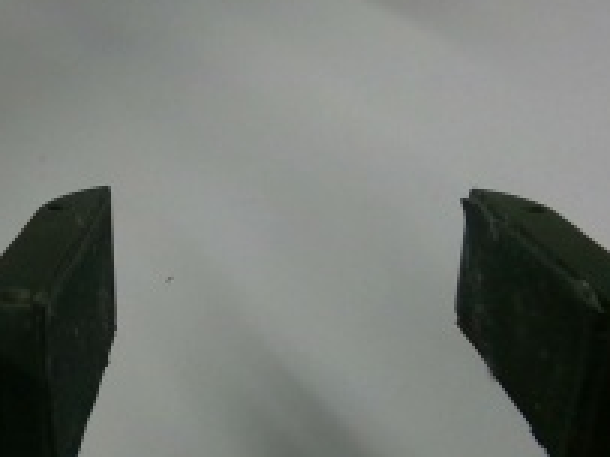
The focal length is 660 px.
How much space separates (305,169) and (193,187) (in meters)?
0.03

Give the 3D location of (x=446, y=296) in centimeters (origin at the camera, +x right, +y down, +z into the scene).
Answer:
(3.2, 1.5, 15.6)

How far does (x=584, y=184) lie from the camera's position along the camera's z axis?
172 millimetres

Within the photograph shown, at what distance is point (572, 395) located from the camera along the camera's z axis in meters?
0.08

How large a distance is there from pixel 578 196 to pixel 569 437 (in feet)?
0.34

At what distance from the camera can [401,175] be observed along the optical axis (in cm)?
17.7

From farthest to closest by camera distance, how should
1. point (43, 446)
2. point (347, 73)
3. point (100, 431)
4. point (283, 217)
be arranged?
1. point (347, 73)
2. point (283, 217)
3. point (100, 431)
4. point (43, 446)

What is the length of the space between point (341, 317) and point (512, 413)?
0.04 metres

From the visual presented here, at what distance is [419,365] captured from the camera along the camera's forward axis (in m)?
0.15

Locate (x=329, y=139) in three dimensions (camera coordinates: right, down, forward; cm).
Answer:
(0.6, -2.5, 18.5)

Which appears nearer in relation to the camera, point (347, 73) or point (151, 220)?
point (151, 220)

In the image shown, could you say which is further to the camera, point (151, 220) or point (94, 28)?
point (94, 28)

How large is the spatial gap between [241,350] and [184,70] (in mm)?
98

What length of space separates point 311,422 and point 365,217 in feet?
0.18

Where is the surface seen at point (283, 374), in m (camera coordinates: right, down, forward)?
(-0.005, 0.032, 0.147)

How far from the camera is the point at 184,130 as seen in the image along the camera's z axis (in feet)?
0.62

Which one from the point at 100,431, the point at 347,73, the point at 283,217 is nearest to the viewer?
the point at 100,431

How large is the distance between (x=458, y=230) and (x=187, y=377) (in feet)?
0.24

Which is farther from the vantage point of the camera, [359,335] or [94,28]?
[94,28]

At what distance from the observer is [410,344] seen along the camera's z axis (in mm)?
150

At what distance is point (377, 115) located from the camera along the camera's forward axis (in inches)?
7.45

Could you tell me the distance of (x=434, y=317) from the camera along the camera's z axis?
154 mm

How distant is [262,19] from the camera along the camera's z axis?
8.53 inches
